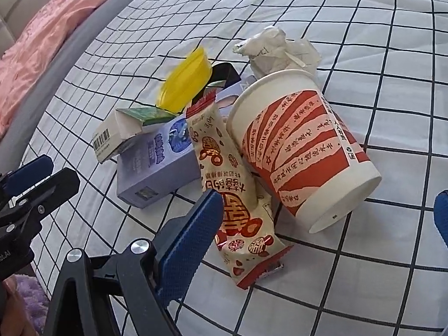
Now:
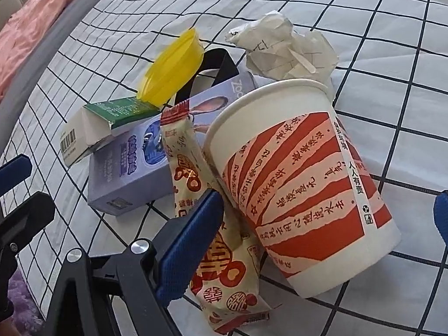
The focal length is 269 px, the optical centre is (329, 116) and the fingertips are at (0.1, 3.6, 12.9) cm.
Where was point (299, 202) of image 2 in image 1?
[300, 146]
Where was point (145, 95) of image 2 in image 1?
[164, 104]
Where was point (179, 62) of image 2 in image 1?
[192, 75]
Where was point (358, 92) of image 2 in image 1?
[340, 85]
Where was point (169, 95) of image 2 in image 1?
[184, 103]
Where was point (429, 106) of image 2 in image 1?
[399, 90]
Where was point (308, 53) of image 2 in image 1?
[299, 54]
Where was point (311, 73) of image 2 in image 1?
[302, 67]
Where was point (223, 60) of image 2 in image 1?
[229, 72]
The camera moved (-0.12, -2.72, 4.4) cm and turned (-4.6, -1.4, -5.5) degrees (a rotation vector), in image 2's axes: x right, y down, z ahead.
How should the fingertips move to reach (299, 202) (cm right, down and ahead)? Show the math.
Same point in image 1: (300, 146)
Lens distortion: small
Without the rotation = (300, 146) rotated by (4.6, 1.4, 5.5) degrees = (305, 122)
Parallax in y = 122 - 202 = -80 px
Pixels from centre = 122 - 116 = 6 px
Depth = (focal length * move down - pixels from centre * move ahead) / parallax = (269 * (-2.72) - 6 * 4.4) / (-80) = (-731.68 - 26.4) / (-80) = -758.08 / (-80) = 9.5 cm
Right of the camera = (x - centre x) * depth / focal length = (299 - 329) * 9.5 / 269 = -1.1 cm
Down from the camera = (y - centre y) * depth / focal length = (202 - 116) * 9.5 / 269 = 3.0 cm
From the fingertips = (right, down, depth) - fingertips = (-1.1, 3.0, 9.5) - (0.1, 3.6, 12.9) = (-1.2, -0.6, -3.4) cm
If I closed now, would that point be between the fingertips? maybe
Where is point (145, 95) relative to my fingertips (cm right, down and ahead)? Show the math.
Same point in image 1: (164, 104)
Lens distortion: too large to triangulate
Depth ≈ 17.6 cm
Right of the camera ≈ -14.5 cm
Down from the camera ≈ -1.7 cm
From the fingertips = (right, down, depth) - fingertips = (-14.5, -1.7, 17.6) - (0.1, 3.6, 12.9) = (-14.6, -5.3, 4.7) cm
If I closed now, would that point be between the fingertips? no
